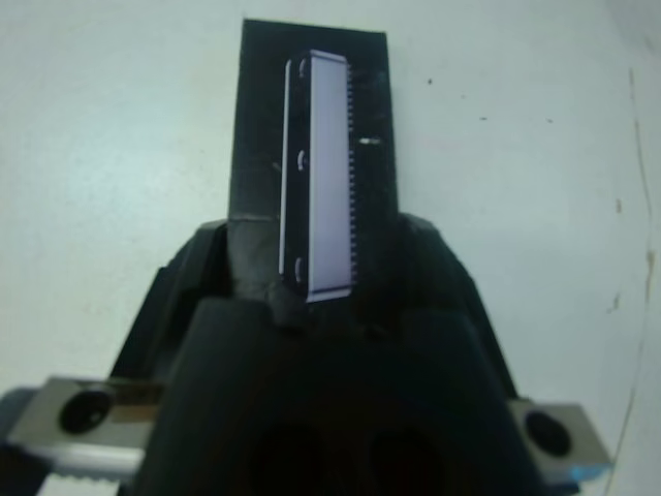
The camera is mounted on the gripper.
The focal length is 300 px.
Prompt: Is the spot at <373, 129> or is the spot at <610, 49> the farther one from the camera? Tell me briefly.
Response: The spot at <610, 49> is the more distant one.

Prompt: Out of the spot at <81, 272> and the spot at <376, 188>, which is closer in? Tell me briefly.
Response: It's the spot at <376, 188>.

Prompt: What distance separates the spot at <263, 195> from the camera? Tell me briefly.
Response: 4.0 inches, roughly.

